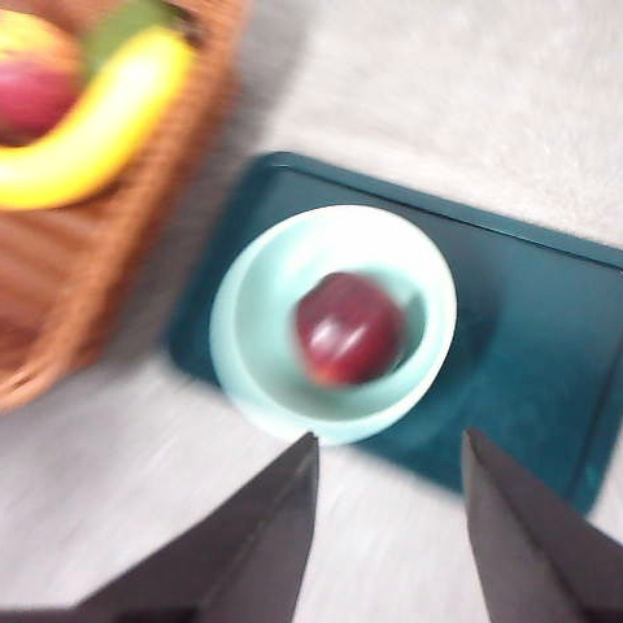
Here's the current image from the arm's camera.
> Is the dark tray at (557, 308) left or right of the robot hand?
Right.
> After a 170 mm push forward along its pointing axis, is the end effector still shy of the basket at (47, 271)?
Yes.
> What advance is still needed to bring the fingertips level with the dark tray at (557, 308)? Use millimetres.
205 mm.
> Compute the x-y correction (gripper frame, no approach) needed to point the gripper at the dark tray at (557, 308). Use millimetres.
Right by 95 mm, down by 47 mm.
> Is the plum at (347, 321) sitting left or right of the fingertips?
Left.
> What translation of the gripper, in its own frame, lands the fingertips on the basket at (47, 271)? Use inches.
Left by 8.9 in, down by 1.8 in, forward by 10.7 in.
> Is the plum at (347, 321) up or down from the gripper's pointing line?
Down.
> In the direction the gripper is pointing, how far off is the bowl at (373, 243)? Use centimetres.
20.7 cm.
